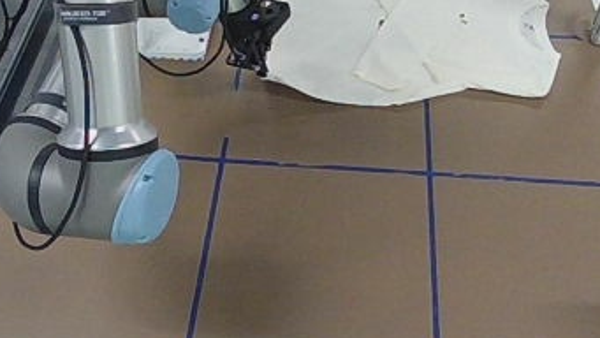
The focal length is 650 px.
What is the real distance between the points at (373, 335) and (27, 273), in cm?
60.0
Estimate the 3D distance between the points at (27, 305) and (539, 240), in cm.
88.8
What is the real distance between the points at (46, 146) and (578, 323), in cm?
85.2
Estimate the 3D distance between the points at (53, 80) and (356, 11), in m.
0.803
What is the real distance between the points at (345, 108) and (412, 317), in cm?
46.6
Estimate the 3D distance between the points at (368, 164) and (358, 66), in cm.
25.9
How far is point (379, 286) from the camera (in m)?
1.101
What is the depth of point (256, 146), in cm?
127.3
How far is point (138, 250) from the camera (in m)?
1.141
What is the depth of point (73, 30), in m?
0.694
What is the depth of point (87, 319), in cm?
106.7
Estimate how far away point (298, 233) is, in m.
1.159
